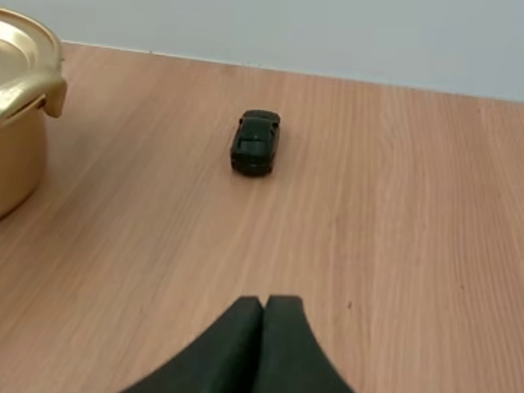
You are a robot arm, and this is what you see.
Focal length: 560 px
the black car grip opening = 28 millimeters
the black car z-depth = 356 millimeters
